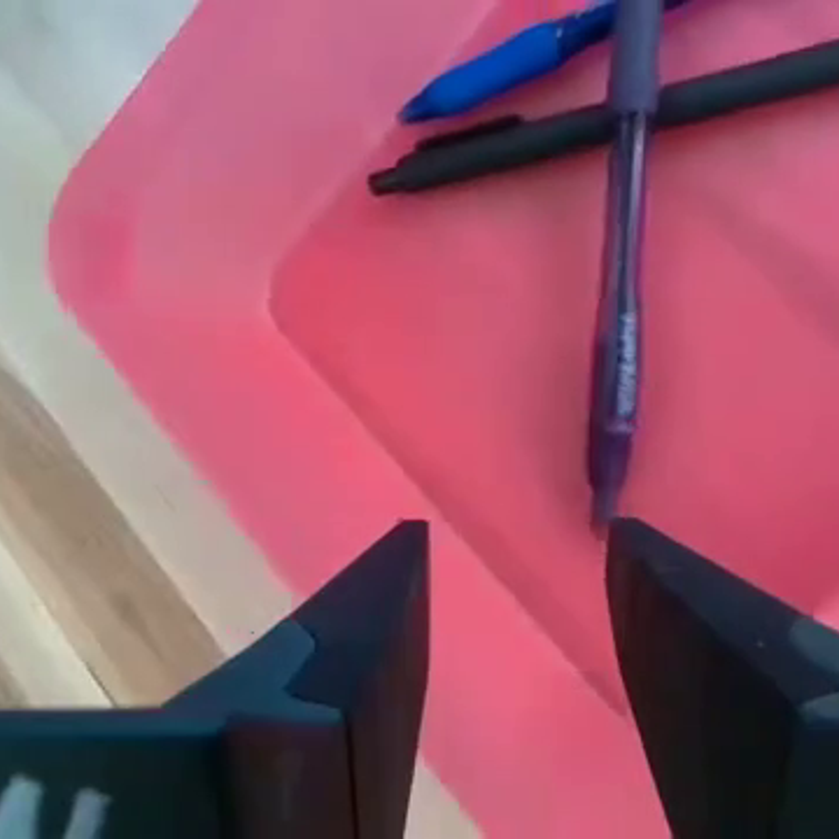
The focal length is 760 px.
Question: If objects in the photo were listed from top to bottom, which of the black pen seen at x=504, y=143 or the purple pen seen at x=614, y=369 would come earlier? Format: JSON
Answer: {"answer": "the black pen"}

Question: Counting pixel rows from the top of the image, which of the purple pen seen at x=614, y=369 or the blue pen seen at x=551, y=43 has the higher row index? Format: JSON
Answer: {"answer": "the purple pen"}

